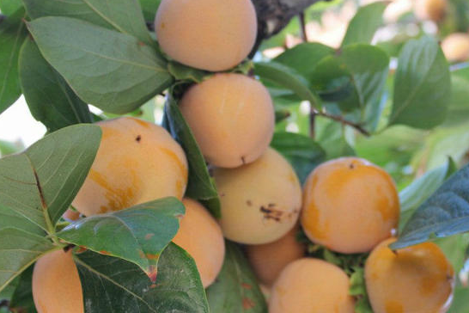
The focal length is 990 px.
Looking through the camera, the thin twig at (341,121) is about 0.793 metres away.
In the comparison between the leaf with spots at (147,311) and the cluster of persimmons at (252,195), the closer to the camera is the leaf with spots.
